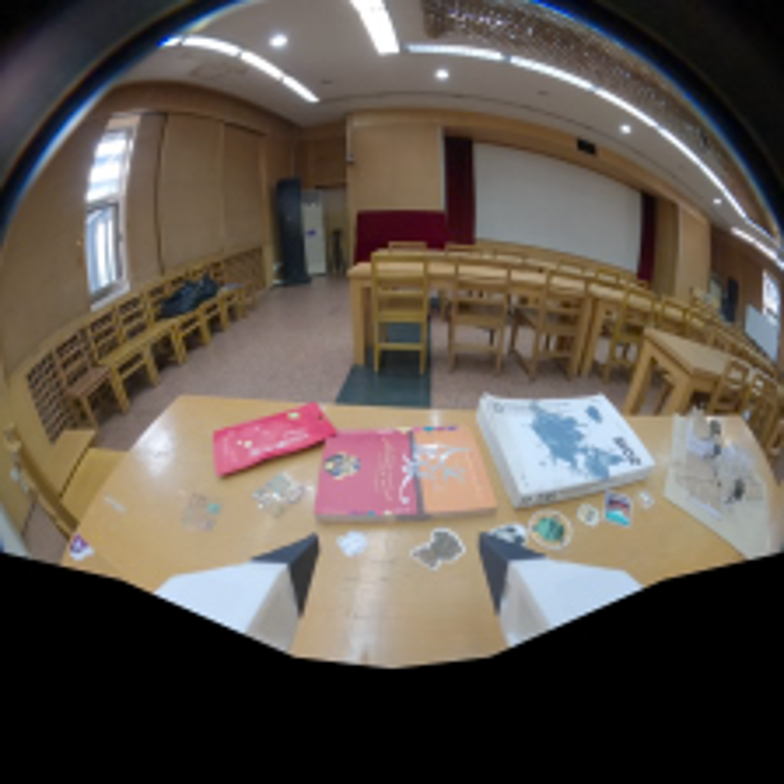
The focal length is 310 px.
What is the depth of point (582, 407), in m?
0.51
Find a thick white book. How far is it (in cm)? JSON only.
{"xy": [568, 446], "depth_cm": 42.8}
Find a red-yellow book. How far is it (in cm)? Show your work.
Position in the image: (404, 470)
Edges: (320, 474), (484, 474)
Size in pixels = 484 − 320 = 164 px
Real size ≈ 23.5 cm
Depth = focal length × real size / size in pixels = 310 × 23.5 / 164 = 44.4 cm
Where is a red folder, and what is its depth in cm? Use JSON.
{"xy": [243, 446], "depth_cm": 46.4}
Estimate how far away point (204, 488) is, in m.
0.39
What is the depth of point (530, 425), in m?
0.48
